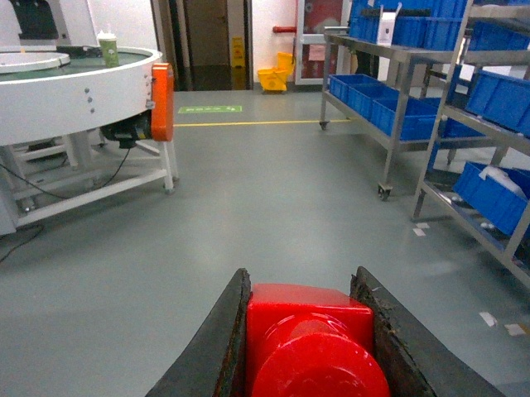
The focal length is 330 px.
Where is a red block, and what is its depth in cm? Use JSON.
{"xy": [310, 331], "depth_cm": 6.9}
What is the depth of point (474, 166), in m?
1.682
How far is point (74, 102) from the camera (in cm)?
146.2
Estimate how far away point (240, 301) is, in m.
0.078
